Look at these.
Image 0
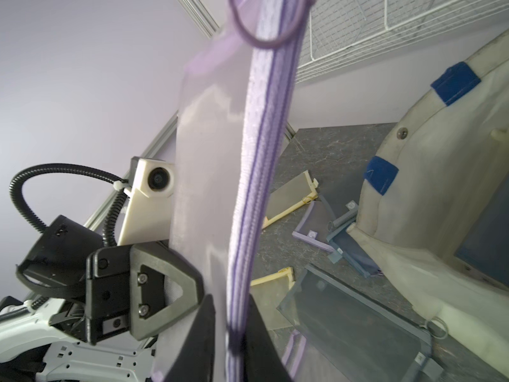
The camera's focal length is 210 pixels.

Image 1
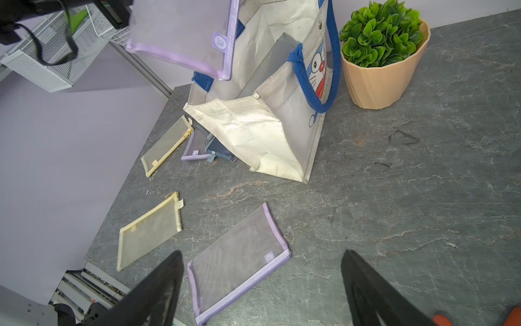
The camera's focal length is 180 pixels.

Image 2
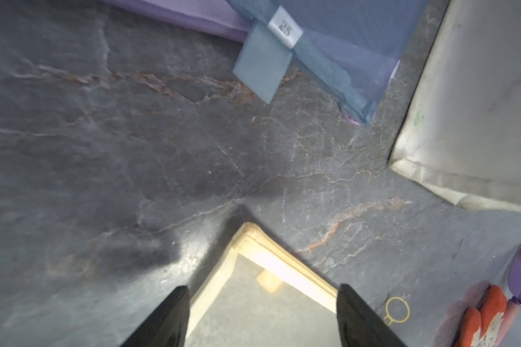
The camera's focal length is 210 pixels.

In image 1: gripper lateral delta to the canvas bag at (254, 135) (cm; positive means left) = 1.6
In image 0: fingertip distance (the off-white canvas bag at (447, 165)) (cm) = 37.5
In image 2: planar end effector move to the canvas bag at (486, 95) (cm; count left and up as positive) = [-14.7, 7.4]
